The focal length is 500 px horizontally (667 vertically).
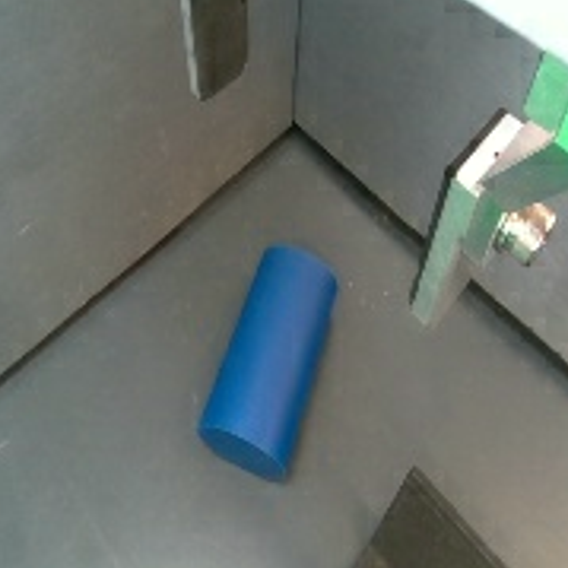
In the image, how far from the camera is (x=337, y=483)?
28.5cm

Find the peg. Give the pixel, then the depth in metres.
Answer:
[274,360], 0.280 metres

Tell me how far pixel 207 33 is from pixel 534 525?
25.8 centimetres

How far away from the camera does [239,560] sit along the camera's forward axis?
0.874 feet

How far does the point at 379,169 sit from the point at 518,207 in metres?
0.272

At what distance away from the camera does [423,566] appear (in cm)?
24.9

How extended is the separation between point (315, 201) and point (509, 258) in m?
0.140

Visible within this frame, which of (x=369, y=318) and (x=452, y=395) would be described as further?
(x=369, y=318)

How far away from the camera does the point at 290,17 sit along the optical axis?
39.8cm

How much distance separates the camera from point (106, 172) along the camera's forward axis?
0.330 metres

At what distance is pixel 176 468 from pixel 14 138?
18.0 centimetres

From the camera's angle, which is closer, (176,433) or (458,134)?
(176,433)

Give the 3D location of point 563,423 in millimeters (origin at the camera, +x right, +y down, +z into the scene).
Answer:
(170, 64, 302)

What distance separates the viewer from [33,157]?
1.007 feet

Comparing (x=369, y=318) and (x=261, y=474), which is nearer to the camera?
(x=261, y=474)

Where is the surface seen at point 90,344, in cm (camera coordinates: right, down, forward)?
(-12.6, 2.9, 32.4)

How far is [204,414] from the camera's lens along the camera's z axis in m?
0.275

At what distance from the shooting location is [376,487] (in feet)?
0.932
